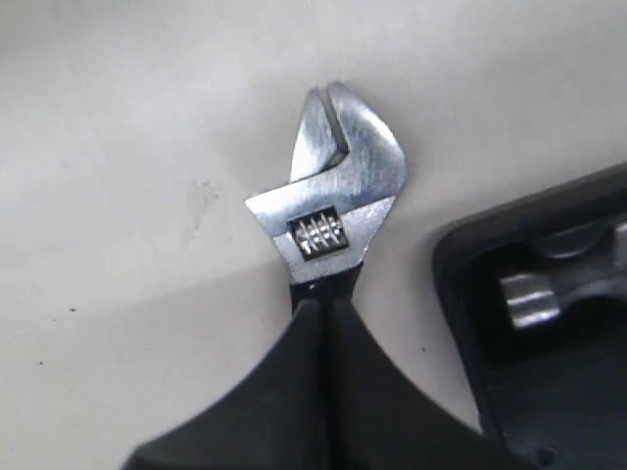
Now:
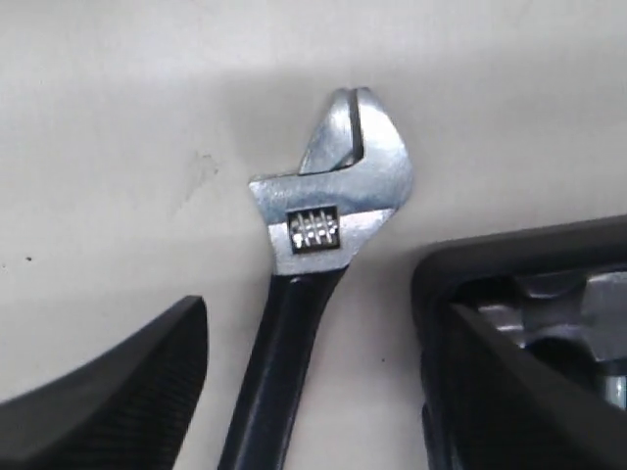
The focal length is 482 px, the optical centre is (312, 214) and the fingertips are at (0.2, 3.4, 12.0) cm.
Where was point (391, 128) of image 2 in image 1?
[372, 117]
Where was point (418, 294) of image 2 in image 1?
[438, 277]
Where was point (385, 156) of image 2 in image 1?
[371, 146]
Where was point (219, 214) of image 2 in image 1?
[228, 236]
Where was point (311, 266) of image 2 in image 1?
[325, 270]
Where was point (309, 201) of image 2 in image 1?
[306, 207]
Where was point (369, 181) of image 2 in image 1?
[361, 174]
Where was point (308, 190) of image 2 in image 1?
[302, 196]
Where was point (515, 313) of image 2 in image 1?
[542, 279]
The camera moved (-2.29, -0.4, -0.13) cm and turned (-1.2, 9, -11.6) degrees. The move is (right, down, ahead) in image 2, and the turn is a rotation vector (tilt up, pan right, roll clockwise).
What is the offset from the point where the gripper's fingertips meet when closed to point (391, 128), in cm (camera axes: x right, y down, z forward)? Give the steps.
Match in image 1: (372, 117)
Lens distortion: small
With the camera's turn undone = (372, 117) rotated by (1.2, -9, 11.6) degrees = (316, 114)
Parallax in x = 316 - 391 = -75 px
Pixels from centre = 316 - 312 = 4 px
Depth = (focal length * move right - pixels from centre * move ahead) / parallax = (482 * (-2.29) - 4 * (-0.13)) / (-75) = (-1103.78 - (-0.52)) / (-75) = -1103.26 / (-75) = 14.7 cm
Right of the camera = (x - centre x) * depth / focal length = (391 - 312) * 14.7 / 482 = 2.4 cm
Down from the camera = (y - centre y) * depth / focal length = (128 - 214) * 14.7 / 482 = -2.6 cm
Offset = (right, down, depth) - fingertips = (2.4, -2.6, 14.7) - (0.2, 3.4, 12.0) = (2.2, -6.0, 2.7) cm
Would closing now pinch that exact spot? no
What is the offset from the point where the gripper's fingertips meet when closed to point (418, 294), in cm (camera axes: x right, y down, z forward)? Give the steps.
Match in image 1: (438, 277)
Lens distortion: small
With the camera's turn undone = (438, 277) rotated by (1.2, -9, 11.6) degrees = (346, 281)
Parallax in x = 346 - 418 = -72 px
Pixels from centre = 346 - 312 = 34 px
Depth = (focal length * move right - pixels from centre * move ahead) / parallax = (482 * (-2.29) - 34 * (-0.13)) / (-72) = (-1103.78 - (-4.42)) / (-72) = -1099.36 / (-72) = 15.3 cm
Right of the camera = (x - centre x) * depth / focal length = (418 - 312) * 15.3 / 482 = 3.4 cm
Down from the camera = (y - centre y) * depth / focal length = (294 - 214) * 15.3 / 482 = 2.5 cm
Offset = (right, down, depth) - fingertips = (3.4, 2.5, 15.3) - (0.2, 3.4, 12.0) = (3.2, -0.9, 3.3) cm
Would closing now pinch that exact spot? no
